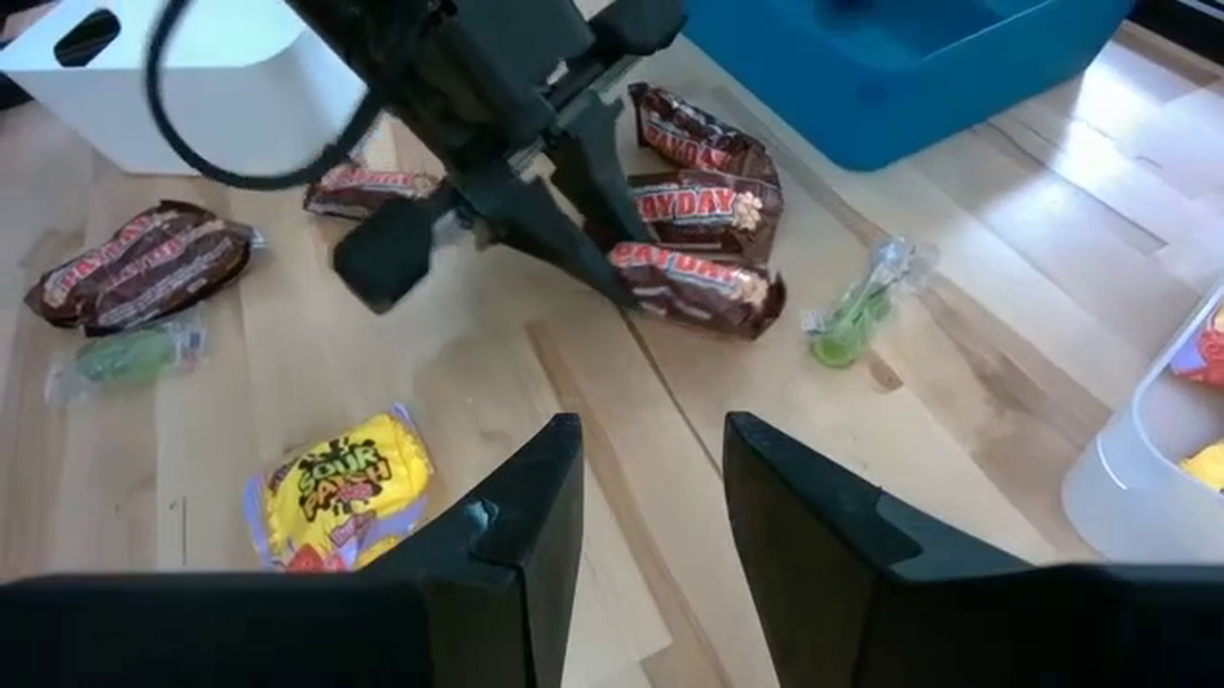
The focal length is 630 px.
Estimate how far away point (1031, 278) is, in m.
0.278
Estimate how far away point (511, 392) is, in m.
0.280
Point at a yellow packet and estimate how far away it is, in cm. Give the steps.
Pixel: (333, 507)
Endpoints: (256, 548), (426, 461)
Apparent span = √((426 - 256)² + (548 - 461)²) = 191 px
Physical span ≈ 7.3 cm
Distance = focal length × physical span / apparent span = 630 × 7.3 / 191 = 24.1 cm
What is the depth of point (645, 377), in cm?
27.5
